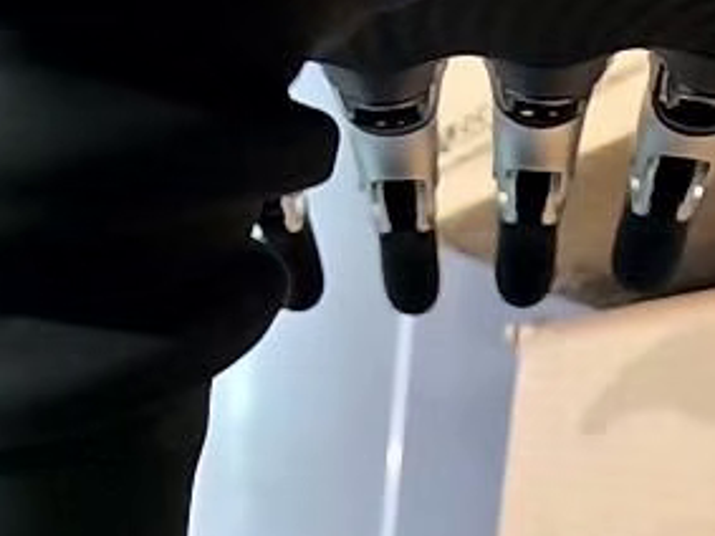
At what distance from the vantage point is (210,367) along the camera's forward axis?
6.0 centimetres

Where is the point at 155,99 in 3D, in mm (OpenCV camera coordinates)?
(-11, -9, 52)

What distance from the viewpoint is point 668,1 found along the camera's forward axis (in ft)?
0.278

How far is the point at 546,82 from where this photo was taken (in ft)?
0.410

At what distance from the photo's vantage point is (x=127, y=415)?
0.058m

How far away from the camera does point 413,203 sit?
16.6 cm

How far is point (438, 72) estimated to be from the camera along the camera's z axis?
0.141 metres

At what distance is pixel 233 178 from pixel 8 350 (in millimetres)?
18

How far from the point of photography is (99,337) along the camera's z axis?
54 millimetres

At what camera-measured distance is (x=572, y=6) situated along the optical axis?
0.281 ft

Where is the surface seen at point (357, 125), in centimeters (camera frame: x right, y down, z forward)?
(0.1, -2.4, 15.0)

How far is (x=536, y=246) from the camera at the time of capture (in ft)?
0.562

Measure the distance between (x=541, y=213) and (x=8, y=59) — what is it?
130 mm

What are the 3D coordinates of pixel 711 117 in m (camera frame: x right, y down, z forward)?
(0.055, -0.024, 0.124)
